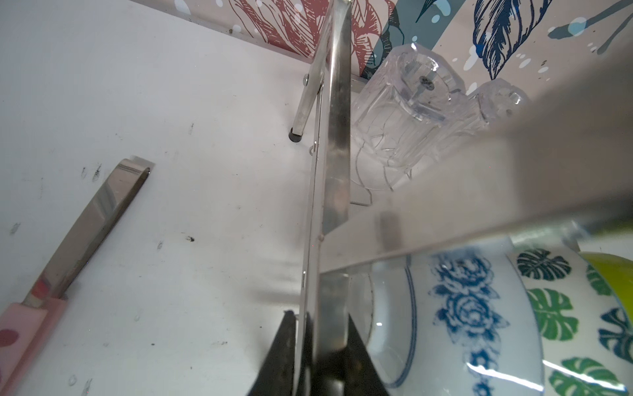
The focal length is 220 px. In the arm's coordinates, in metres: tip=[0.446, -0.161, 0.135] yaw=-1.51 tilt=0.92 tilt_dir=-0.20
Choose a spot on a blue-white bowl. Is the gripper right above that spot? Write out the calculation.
Blue-white bowl: at (462, 308)
Spot straight below the gripper: (268, 308)
Error right in the image: about 0.060 m
Error up in the image: about 0.003 m
Image right, in the arm's axes = (cos(yaw), sin(yaw)) = (cos(-1.51), sin(-1.51)) = (0.061, -0.998)
Image up, in the arm's axes = (-sin(yaw), cos(yaw)) = (0.998, 0.061)
Move = error right * image right + error up * image up = 0.060 * (0.061, -0.998) + 0.003 * (0.998, 0.061) = (0.007, -0.060) m
Target = tip + move = (0.446, -0.161) + (0.007, -0.060) = (0.453, -0.221) m
Distance to move = sqrt(0.007^2 + (-0.060)^2) = 0.060 m
Lined up (within 0.02 m)? 0.060 >= 0.02, so no
